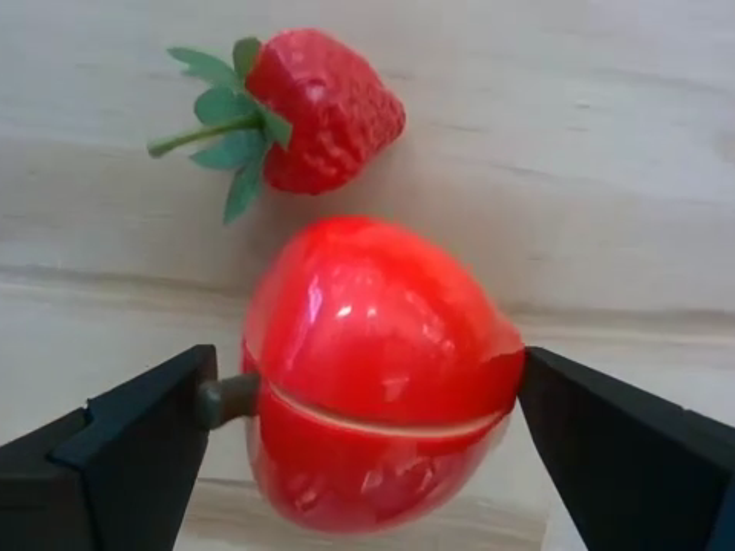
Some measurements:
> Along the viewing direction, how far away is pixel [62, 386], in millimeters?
Around 127 mm
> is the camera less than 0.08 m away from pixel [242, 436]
Nope
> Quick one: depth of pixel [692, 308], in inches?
Around 5.4 in
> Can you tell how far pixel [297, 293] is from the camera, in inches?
Around 3.4 in
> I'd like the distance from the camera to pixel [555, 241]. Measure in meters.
Around 0.130 m
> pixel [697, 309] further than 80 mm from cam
Yep
